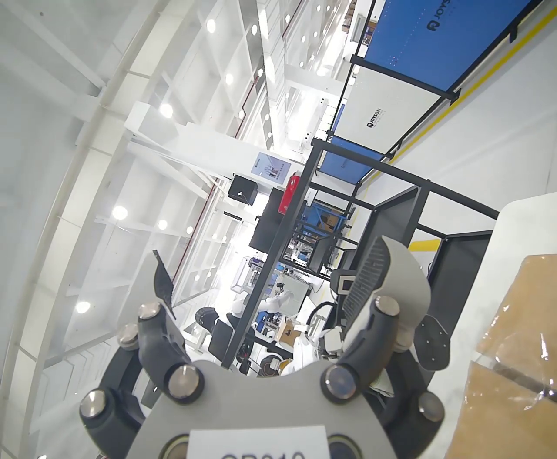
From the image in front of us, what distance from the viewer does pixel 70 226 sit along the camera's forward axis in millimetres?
2444

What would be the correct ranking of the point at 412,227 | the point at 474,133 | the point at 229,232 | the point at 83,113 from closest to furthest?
1. the point at 412,227
2. the point at 474,133
3. the point at 83,113
4. the point at 229,232

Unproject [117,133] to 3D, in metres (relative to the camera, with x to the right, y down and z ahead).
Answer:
(-1.856, -1.140, 2.429)

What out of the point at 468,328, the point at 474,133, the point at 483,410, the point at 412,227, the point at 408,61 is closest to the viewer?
the point at 483,410

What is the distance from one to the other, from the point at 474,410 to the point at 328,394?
0.825ft

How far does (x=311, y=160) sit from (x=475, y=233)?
0.69m

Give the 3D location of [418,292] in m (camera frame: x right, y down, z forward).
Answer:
(0.051, 0.022, 0.073)

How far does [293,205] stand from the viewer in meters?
0.63

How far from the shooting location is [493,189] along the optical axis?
1.23m

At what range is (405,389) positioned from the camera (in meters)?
0.07

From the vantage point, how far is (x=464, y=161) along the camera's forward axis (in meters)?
1.59

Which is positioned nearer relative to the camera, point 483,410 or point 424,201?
point 483,410

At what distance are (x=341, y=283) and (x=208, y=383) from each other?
11.37 inches

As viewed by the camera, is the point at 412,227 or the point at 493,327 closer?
the point at 493,327

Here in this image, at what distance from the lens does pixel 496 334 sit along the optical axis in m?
0.19

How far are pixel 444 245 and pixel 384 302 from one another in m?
1.10

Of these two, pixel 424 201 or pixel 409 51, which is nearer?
pixel 424 201

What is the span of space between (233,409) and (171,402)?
1.6 cm

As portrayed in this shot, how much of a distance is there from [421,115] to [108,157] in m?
3.74

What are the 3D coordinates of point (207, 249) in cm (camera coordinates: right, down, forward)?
(-164.5, 52.2, 525.9)

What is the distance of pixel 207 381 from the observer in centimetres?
6.1

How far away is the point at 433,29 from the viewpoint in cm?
158.2

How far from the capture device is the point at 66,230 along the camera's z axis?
2.45 m
